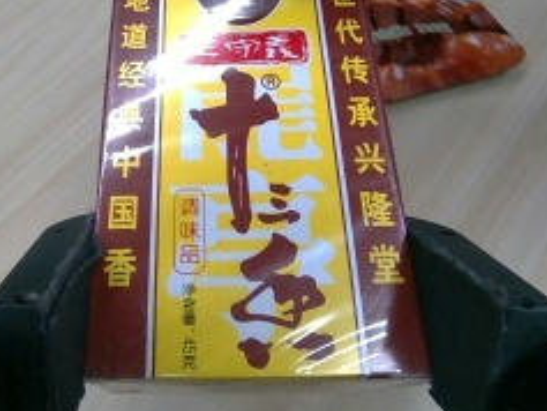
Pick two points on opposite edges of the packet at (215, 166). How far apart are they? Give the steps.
Actual size ≈ 5.2 cm
Edges: (102, 166), (393, 166)
Apparent size = 393 − 102 = 291 px
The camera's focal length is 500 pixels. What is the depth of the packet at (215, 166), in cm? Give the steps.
Distance from the camera = focal length × actual size / apparent size = 500 × 5.2 / 291 = 8.9 cm
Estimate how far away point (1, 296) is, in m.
0.068
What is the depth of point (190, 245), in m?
0.086
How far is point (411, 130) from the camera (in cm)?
21.3
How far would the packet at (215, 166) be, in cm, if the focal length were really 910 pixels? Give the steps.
Distance from the camera = focal length × actual size / apparent size = 910 × 5.2 / 291 = 16.3 cm
